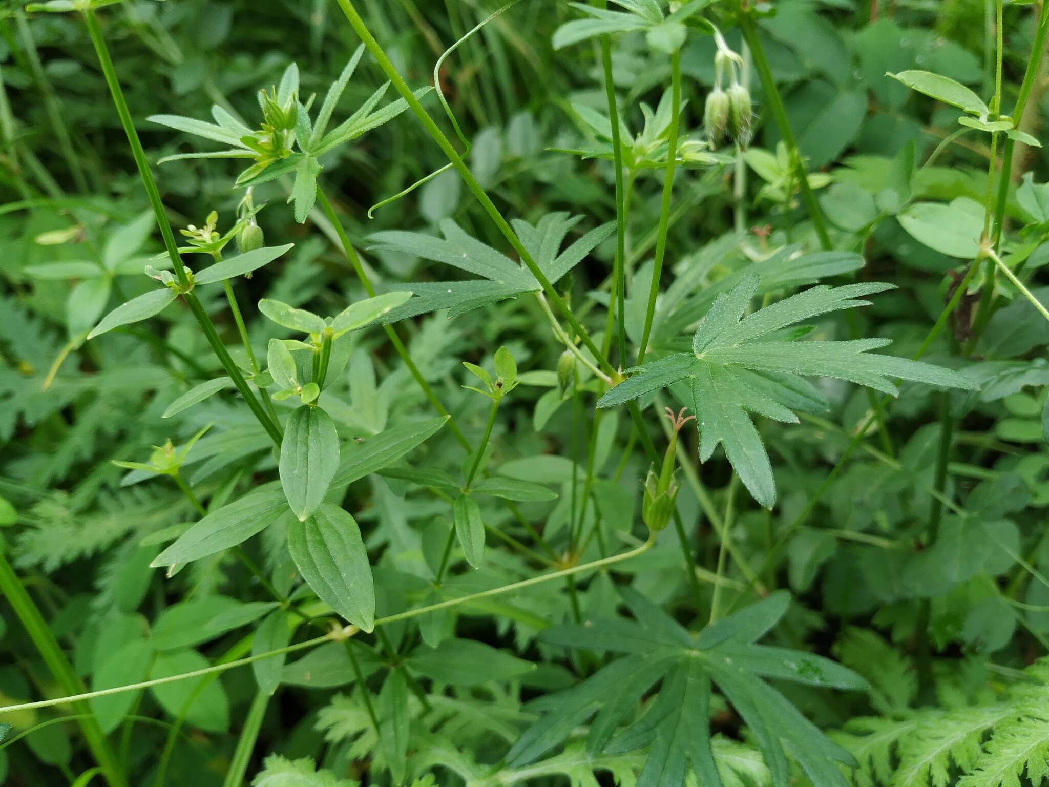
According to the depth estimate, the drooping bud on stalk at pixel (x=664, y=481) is 24.8 cm from the camera.
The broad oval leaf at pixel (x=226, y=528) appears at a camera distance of 22.7 cm.
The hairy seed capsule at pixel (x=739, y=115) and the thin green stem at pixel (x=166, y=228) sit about 12.3 cm from each other.
